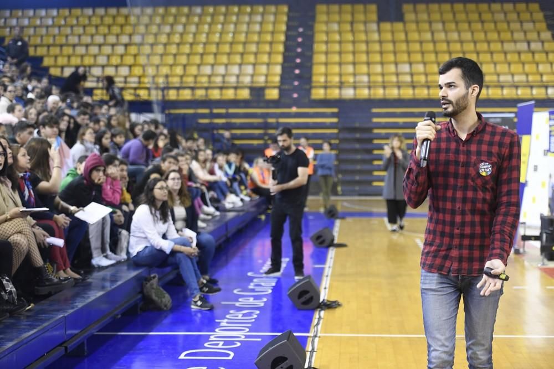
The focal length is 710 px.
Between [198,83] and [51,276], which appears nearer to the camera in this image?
[51,276]

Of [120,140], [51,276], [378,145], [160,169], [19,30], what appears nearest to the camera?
[51,276]

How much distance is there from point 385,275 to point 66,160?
3.72m

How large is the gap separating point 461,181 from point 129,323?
12.3ft

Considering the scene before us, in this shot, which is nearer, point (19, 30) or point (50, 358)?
point (50, 358)

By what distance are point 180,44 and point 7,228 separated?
646 inches

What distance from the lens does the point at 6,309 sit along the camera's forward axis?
4379mm

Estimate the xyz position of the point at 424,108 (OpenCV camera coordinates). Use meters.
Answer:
(3.81, -1.97, 18.27)

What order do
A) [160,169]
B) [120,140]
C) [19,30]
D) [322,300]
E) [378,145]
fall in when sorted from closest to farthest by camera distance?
1. [322,300]
2. [160,169]
3. [120,140]
4. [19,30]
5. [378,145]

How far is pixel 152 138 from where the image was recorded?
1006cm

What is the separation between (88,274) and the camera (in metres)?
5.86

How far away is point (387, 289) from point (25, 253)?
366 cm

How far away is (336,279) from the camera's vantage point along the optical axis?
25.0ft

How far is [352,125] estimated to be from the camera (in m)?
18.5

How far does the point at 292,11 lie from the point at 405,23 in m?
3.44

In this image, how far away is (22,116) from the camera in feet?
28.7

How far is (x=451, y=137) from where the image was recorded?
109 inches

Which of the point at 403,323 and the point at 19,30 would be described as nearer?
the point at 403,323

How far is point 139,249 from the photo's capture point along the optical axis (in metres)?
6.34

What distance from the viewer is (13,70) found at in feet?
43.6

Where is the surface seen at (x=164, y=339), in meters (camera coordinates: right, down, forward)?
(-0.84, 1.16, 5.30)

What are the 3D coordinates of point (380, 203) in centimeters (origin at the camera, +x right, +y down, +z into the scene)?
(240, 44, 1644)

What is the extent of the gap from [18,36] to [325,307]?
11.1 m
